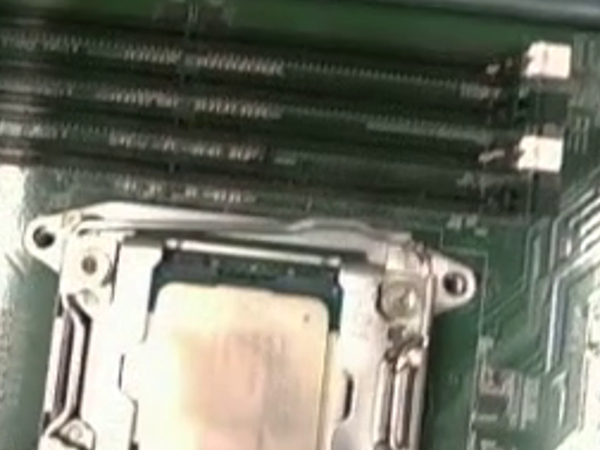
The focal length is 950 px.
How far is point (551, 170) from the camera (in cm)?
20.2
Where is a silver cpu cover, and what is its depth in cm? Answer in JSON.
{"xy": [241, 355], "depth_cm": 20.6}
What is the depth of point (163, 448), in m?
0.205
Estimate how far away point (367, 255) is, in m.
0.213
